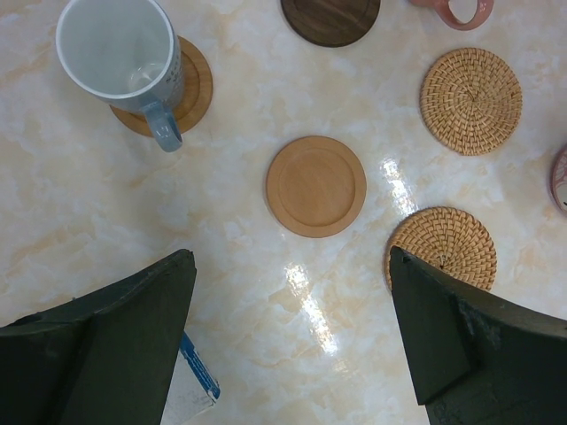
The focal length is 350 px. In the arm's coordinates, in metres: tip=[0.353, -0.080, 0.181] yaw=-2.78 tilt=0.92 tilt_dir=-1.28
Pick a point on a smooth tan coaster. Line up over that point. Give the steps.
Smooth tan coaster: pixel (315, 181)
Spot straight below the gripper: (277, 242)
Error right in the picture ~ 0.034 m
Error up in the picture ~ 0.055 m
Picture right, in the arm's axes = (cos(yaw), sin(yaw)) = (cos(-2.78), sin(-2.78)) = (-0.935, -0.354)
Picture up, in the arm's axes = (-sin(yaw), cos(yaw)) = (0.354, -0.935)
Move = error right * picture right + error up * picture up = 0.034 * (-0.935, -0.354) + 0.055 * (0.354, -0.935) = (-0.012, -0.063) m
Target = tip + move = (0.353, -0.080) + (-0.012, -0.063) = (0.341, -0.143) m
Length of the move = sqrt((-0.012)**2 + (-0.063)**2) = 0.064 m
Lined up before the move (within 0.02 m)? 0.064 >= 0.02, so no
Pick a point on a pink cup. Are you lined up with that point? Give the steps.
Pink cup: pixel (481, 13)
Spot straight below the gripper: (277, 242)
Error right in the picture ~ 0.157 m
Error up in the picture ~ 0.179 m
Picture right, in the arm's axes = (cos(yaw), sin(yaw)) = (cos(-2.78), sin(-2.78)) = (-0.935, -0.354)
Picture up, in the arm's axes = (-sin(yaw), cos(yaw)) = (0.354, -0.935)
Move = error right * picture right + error up * picture up = 0.157 * (-0.935, -0.354) + 0.179 * (0.354, -0.935) = (-0.083, -0.223) m
Target = tip + move = (0.353, -0.080) + (-0.083, -0.223) = (0.270, -0.303) m
Length of the move = sqrt((-0.083)**2 + (-0.223)**2) = 0.238 m
Lined up (within 0.02 m)? 0.238 >= 0.02, so no
